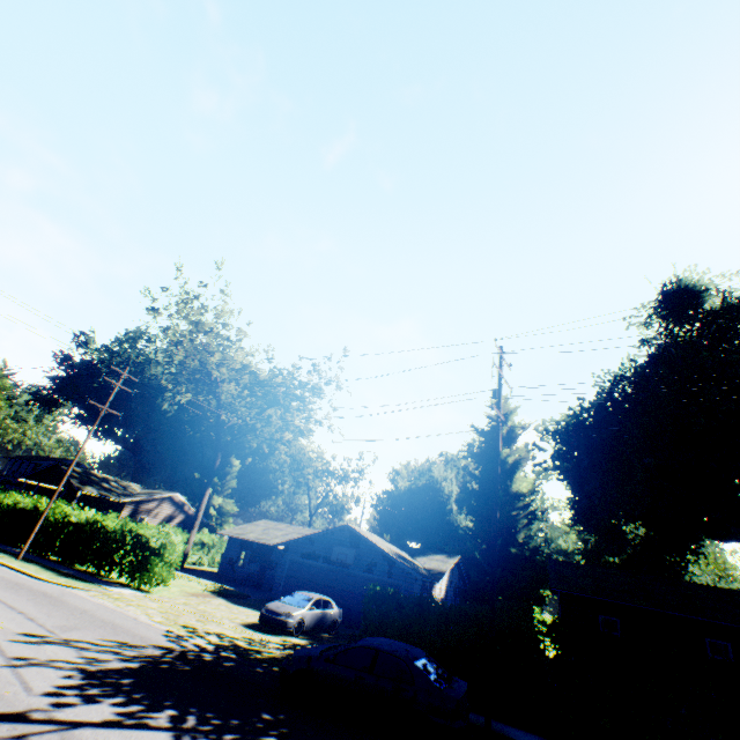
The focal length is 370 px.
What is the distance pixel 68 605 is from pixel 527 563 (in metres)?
35.6

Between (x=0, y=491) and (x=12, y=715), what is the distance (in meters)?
30.2

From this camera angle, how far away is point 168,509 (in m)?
43.4

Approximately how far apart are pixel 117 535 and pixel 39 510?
8.83 metres

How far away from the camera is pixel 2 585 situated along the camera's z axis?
46.7 ft

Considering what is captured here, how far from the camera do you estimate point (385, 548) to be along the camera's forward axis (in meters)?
24.9

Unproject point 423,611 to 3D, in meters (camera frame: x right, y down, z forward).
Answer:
(2.01, 9.00, 13.82)

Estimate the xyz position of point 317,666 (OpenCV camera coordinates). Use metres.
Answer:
(-1.36, 7.68, 9.58)

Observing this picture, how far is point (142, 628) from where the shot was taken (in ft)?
41.8

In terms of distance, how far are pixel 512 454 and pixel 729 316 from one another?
23200 millimetres

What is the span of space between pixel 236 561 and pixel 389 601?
82.5 feet

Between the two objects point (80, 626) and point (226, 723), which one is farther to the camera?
point (80, 626)

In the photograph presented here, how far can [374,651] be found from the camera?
951cm

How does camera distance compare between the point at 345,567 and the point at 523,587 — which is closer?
the point at 345,567

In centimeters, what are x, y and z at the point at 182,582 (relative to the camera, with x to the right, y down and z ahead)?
(-1295, 1462, 2550)

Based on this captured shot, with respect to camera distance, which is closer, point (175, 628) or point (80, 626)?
point (80, 626)

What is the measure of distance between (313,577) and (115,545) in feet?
41.5

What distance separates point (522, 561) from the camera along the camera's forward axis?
3588cm

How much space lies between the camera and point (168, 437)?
6072cm

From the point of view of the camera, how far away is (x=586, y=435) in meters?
30.5

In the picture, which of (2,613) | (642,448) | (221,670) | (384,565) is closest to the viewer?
(221,670)

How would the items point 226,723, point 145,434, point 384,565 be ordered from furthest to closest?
point 145,434 > point 384,565 > point 226,723

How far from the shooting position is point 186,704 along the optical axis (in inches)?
314
